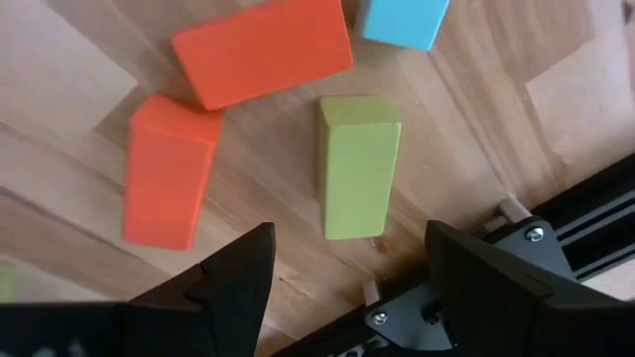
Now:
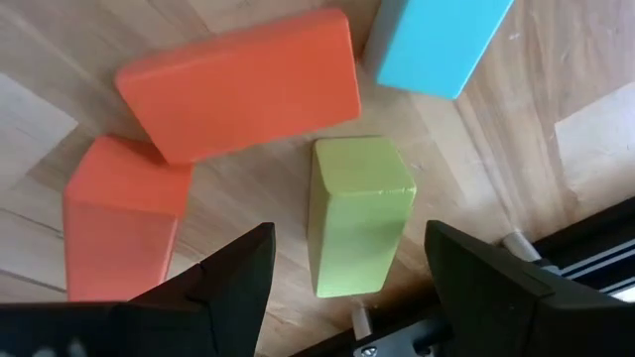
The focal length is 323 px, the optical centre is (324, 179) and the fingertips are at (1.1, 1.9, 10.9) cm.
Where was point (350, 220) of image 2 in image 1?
[348, 152]
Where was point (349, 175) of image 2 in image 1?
[346, 114]
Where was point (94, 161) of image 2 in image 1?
[150, 106]
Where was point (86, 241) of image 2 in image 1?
[145, 165]
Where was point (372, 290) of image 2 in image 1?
[374, 234]
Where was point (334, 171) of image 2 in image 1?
[334, 112]
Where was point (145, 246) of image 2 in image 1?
[186, 172]
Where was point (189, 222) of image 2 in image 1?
[217, 176]
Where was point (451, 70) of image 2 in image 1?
[421, 24]
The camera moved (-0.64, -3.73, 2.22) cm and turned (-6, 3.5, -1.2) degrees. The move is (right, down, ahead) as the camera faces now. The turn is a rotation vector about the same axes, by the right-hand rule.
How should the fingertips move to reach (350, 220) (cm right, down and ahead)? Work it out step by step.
In image 1: (348, 152)
Lens distortion: small
With the camera's turn undone = (348, 152) rotated by (6, -3.5, 1.2) degrees = (329, 118)
Disparity in y = 118 − 220 = -102 px
Pixels from centre = 118 − 179 = -61 px
Depth = (focal length × move down − pixels from centre × move ahead) ÷ disparity = (323 × (-3.73) − (-61) × 2.22) ÷ (-102) = (-1204.79 − (-135.42)) ÷ (-102) = -1069.37 ÷ (-102) = 10.5 cm
Right of the camera = (x − centre x) × depth ÷ focal length = (350 − 324) × 10.5 ÷ 323 = 0.8 cm
Down from the camera = (y − centre y) × depth ÷ focal length = (220 − 179) × 10.5 ÷ 323 = 1.3 cm
From the fingertips = (right, down, depth) − fingertips = (0.8, 1.3, 10.5) − (1.1, 1.9, 10.9) = (-0.3, -0.6, -0.4) cm
If I closed now, would that point be between the fingertips? yes
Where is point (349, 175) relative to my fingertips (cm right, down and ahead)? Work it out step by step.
In image 1: (346, 114)
Lens distortion: small
With the camera's turn undone = (346, 114) rotated by (6, -3.5, 1.2) degrees = (328, 78)
Disparity in y = 78 − 175 = -97 px
Pixels from centre = 78 − 179 = -101 px
Depth = (focal length × move down − pixels from centre × move ahead) ÷ disparity = (323 × (-3.73) − (-101) × 2.22) ÷ (-97) = (-1204.79 − (-224.22)) ÷ (-97) = -980.57 ÷ (-97) = 10.1 cm
Right of the camera = (x − centre x) × depth ÷ focal length = (349 − 324) × 10.1 ÷ 323 = 0.8 cm
Down from the camera = (y − centre y) × depth ÷ focal length = (175 − 179) × 10.1 ÷ 323 = -0.1 cm
From the fingertips = (right, down, depth) − fingertips = (0.8, -0.1, 10.1) − (1.1, 1.9, 10.9) = (-0.3, -2.0, -0.8) cm
If I closed now, would that point be between the fingertips? no
